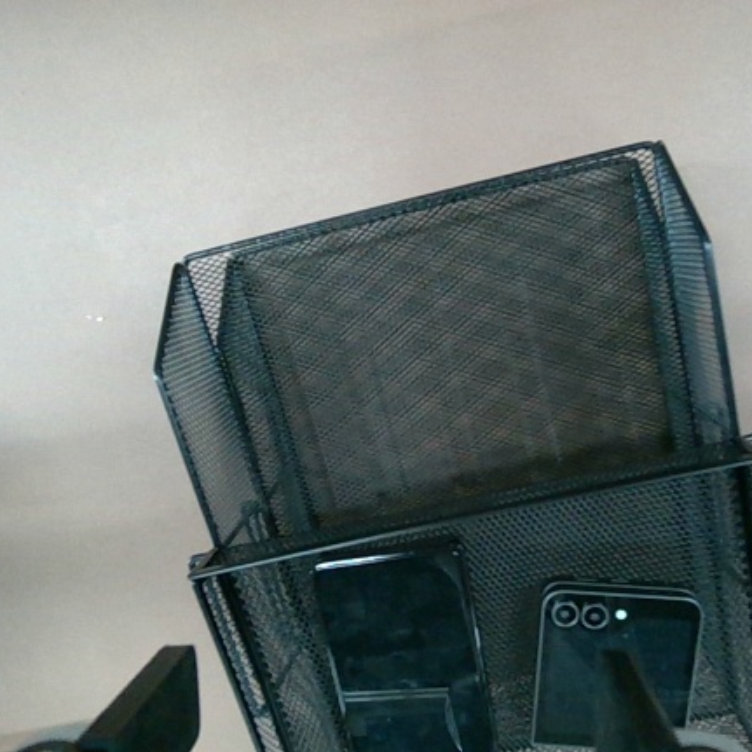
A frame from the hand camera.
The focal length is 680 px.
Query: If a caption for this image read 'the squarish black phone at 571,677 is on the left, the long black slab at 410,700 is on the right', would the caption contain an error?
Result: Yes.
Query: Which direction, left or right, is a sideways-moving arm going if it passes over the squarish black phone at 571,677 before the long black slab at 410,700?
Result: Left.
